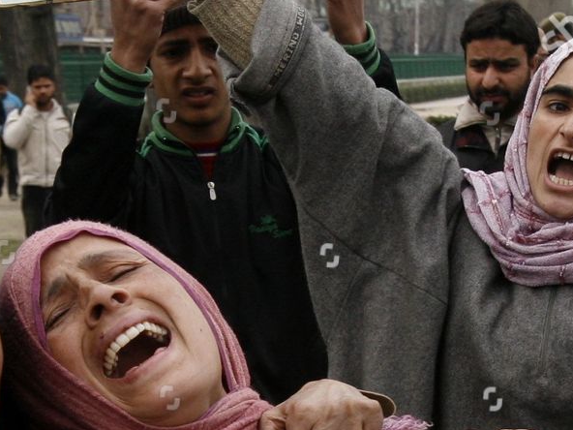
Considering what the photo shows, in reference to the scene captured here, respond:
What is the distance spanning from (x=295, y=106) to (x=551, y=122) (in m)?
0.62

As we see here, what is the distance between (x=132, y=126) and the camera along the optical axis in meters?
3.23

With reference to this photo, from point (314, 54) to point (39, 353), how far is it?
89cm

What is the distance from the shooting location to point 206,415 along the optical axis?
1.95 metres

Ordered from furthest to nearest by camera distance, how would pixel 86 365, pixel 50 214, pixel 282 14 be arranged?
1. pixel 50 214
2. pixel 282 14
3. pixel 86 365

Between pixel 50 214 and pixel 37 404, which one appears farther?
pixel 50 214

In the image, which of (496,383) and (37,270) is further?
(496,383)

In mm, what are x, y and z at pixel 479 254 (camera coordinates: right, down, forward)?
(435, 88, 2697)

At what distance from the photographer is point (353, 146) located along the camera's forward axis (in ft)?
8.50

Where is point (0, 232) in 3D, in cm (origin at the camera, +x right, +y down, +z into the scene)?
(-371, 24, 1579)

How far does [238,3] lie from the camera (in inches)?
98.2

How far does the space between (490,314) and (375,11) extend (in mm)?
52787

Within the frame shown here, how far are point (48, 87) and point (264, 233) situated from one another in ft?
27.8

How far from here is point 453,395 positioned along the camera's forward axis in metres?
2.64

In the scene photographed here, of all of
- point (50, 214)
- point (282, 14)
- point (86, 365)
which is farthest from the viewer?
point (50, 214)

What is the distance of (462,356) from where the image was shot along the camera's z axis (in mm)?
2635

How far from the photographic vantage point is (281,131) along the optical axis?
2.59 meters

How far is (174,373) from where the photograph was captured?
6.28ft

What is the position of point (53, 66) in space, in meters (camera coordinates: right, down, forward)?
(-2.82, -1.80, 14.78)

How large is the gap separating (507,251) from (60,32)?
4509 centimetres

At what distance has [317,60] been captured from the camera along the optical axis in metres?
2.49

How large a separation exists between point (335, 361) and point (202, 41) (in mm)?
1403

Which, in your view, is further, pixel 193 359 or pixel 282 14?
pixel 282 14
